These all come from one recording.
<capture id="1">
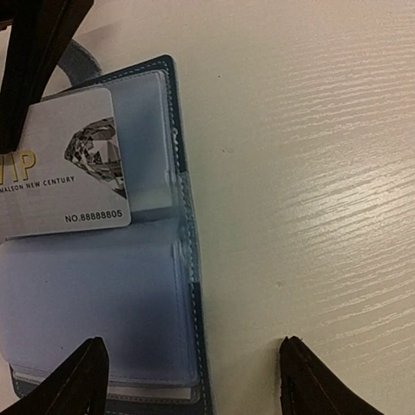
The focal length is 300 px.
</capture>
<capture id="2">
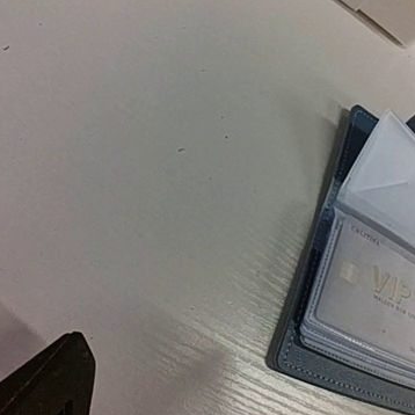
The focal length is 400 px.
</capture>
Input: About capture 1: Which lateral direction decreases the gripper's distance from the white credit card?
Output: left
